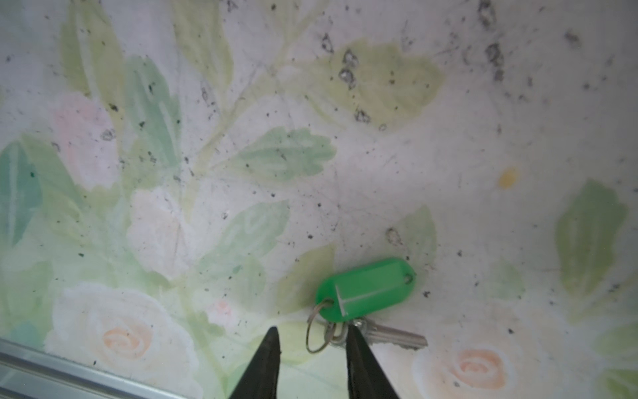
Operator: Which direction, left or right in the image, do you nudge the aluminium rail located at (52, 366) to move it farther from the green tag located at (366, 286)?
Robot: Left.
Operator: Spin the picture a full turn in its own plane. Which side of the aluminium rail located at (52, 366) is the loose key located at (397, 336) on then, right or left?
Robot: Right.
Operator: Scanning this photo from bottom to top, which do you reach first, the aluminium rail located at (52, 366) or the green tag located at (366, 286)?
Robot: The aluminium rail.
